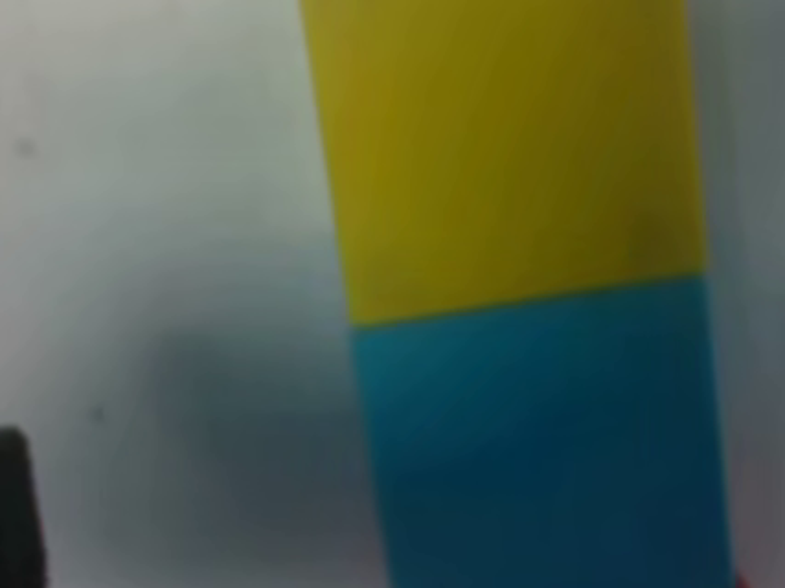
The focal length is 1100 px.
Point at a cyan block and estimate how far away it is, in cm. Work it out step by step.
Position in the image: (546, 434)
Endpoints: (377, 491), (717, 437)
Apparent size = sqrt((717 - 377)**2 + (491 - 437)**2) = 344 px
Real size ~ 4.3 cm
Depth = focal length * real size / apparent size = 1100 * 4.3 / 344 = 13.8 cm
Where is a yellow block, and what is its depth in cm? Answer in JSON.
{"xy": [500, 67], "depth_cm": 13.0}
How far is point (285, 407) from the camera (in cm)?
16.5
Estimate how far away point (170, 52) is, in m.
0.153
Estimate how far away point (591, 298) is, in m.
0.135
